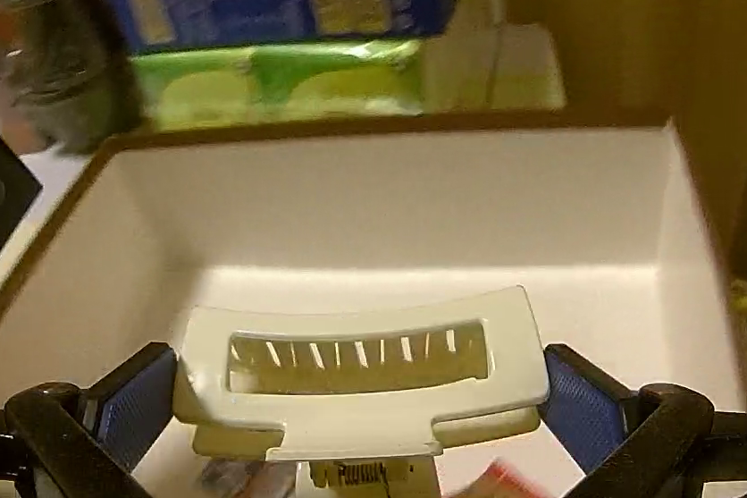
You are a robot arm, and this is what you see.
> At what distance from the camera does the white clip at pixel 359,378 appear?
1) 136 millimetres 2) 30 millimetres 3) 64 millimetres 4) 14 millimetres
1)
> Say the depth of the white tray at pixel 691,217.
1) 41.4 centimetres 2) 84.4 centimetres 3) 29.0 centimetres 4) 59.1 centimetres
3)
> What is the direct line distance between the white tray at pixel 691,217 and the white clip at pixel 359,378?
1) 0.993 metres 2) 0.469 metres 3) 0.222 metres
3)
